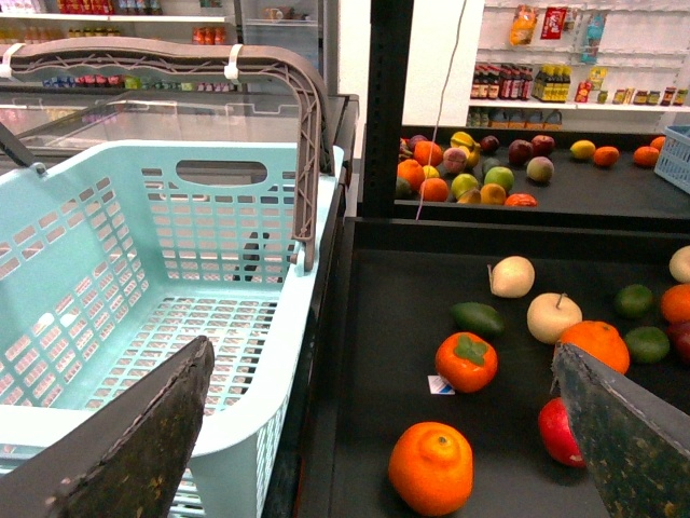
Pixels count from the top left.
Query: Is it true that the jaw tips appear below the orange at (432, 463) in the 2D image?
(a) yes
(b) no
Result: b
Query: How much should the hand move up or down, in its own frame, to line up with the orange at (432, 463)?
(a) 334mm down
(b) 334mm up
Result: a
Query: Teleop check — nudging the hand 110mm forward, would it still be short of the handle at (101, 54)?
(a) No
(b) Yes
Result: b
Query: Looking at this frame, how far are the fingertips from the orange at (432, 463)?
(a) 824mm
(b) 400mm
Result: b
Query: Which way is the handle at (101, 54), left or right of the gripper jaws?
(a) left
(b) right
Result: a
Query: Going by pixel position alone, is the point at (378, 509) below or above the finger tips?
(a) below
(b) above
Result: a
